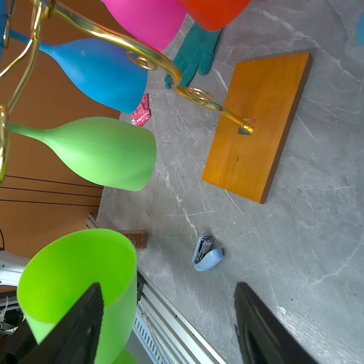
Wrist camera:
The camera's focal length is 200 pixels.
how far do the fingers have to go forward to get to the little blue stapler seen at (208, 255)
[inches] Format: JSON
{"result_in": 7.7}

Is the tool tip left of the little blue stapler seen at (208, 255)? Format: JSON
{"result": true}

